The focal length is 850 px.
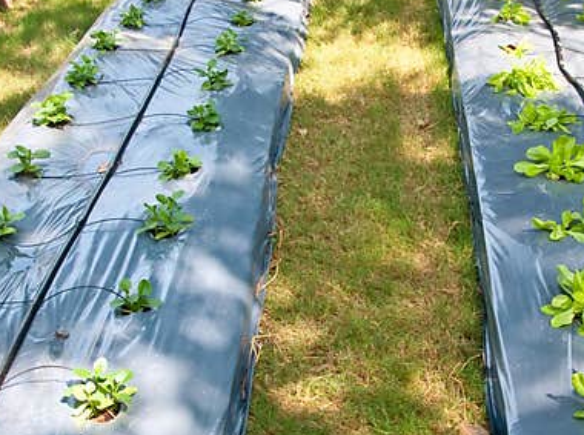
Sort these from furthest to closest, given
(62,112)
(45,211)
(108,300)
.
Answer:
(62,112) > (45,211) > (108,300)

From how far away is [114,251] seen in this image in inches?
137

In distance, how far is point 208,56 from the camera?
17.8 feet

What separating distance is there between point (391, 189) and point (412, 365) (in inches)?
52.7

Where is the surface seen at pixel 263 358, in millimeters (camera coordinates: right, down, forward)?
(-108, 541, 3229)

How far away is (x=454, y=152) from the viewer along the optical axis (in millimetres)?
4636

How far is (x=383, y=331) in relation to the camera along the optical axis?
334 cm

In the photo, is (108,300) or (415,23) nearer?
(108,300)

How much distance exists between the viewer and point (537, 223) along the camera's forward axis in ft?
11.6

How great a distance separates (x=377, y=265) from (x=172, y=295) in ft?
3.21

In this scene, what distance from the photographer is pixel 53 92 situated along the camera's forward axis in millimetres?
4931

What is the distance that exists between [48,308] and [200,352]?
2.04 ft

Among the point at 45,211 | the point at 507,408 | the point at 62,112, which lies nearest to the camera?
the point at 507,408

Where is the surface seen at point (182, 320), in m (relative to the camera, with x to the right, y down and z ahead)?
(-0.40, 0.38, 3.10)

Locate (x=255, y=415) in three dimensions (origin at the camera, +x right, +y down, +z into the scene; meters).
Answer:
(-0.13, 0.70, 2.97)

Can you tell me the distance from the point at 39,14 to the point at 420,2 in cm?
288

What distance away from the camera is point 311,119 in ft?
16.7

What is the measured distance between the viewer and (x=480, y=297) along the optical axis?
3.50 meters

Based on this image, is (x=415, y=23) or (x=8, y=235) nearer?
(x=8, y=235)

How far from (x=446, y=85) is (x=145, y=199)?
239 cm

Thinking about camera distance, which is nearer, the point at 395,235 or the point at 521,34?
the point at 395,235

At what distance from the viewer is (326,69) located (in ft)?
18.7

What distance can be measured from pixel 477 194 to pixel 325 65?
6.98 feet
